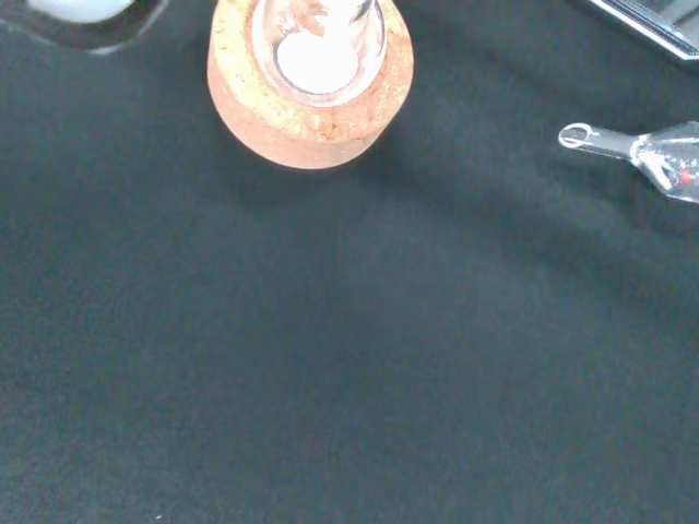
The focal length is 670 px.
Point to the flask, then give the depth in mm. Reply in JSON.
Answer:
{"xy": [318, 50], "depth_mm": 245}

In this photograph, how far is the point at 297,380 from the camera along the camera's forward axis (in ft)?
0.83

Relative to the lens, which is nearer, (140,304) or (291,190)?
(140,304)

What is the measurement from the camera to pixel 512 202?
0.30 meters

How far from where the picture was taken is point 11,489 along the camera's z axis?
0.22 m

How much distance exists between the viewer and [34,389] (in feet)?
0.74

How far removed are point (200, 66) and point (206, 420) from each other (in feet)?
0.46

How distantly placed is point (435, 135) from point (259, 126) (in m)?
0.09

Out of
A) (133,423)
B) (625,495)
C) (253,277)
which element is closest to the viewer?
(133,423)

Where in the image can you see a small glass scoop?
[652,154]

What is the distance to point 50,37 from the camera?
0.25 m

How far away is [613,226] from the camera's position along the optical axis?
31.2 centimetres

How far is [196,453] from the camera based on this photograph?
0.775ft

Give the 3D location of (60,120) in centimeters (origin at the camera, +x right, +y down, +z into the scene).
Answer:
(-10.8, -5.3, 24.8)

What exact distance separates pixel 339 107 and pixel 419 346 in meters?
0.10

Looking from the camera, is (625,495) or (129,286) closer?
(129,286)

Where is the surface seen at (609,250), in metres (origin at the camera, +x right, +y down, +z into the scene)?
(0.118, -0.006, 0.308)

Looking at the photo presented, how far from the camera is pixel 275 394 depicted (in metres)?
0.25

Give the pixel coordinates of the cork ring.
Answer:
(308, 138)

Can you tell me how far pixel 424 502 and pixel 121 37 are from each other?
0.21m
